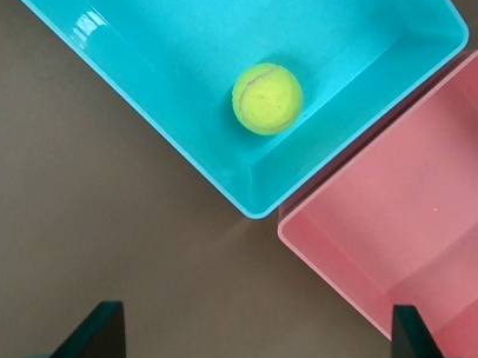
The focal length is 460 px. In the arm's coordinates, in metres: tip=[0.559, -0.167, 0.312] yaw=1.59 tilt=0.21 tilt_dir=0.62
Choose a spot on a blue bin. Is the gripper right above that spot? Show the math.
Blue bin: pixel (66, 18)
Spot straight below the gripper: (241, 128)
Offset right in the image ~ -0.130 m
Offset up in the image ~ 0.104 m
Image right, in the arm's axes = (cos(yaw), sin(yaw)) = (cos(1.59), sin(1.59)) = (-0.019, 1.000)
Image up, in the arm's axes = (-sin(yaw), cos(yaw)) = (-1.000, -0.019)
Move = offset right * image right + offset up * image up = -0.130 * (-0.019, 1.000) + 0.104 * (-1.000, -0.019) = (-0.102, -0.132) m
Goal = tip + move = (0.559, -0.167) + (-0.102, -0.132) = (0.457, -0.299) m
Distance to move = sqrt((-0.102)**2 + (-0.132)**2) = 0.167 m
Lined up (within 0.02 m)? 0.167 >= 0.02, so no
